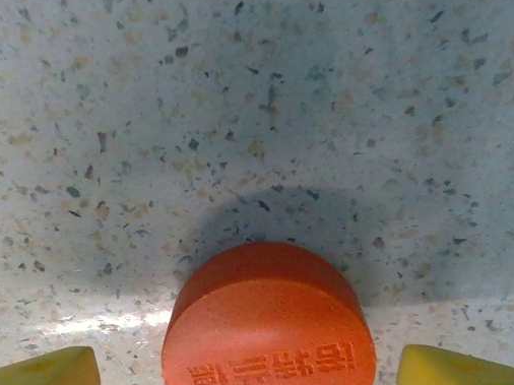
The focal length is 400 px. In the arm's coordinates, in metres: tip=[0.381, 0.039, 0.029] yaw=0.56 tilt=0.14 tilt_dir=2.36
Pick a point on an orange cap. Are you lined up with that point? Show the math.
Orange cap: at (267, 357)
Spot straight below the gripper: (247, 366)
Error right in the image ≈ 0.006 m
Error up in the image ≈ 0.003 m
Image right, in the arm's axes = (cos(yaw), sin(yaw)) = (cos(0.56), sin(0.56)) = (0.847, 0.531)
Image up, in the arm's axes = (-sin(yaw), cos(yaw)) = (-0.531, 0.847)
Move = error right · image right + error up · image up = 0.006 · (0.847, 0.531) + 0.003 · (-0.531, 0.847) = (0.003, 0.006) m
Goal = tip + move = (0.381, 0.039) + (0.003, 0.006) = (0.384, 0.045) m
Distance to move = √(0.003² + 0.006²) = 0.007 m
Lined up (within 0.02 m)? 0.007 < 0.02, so yes
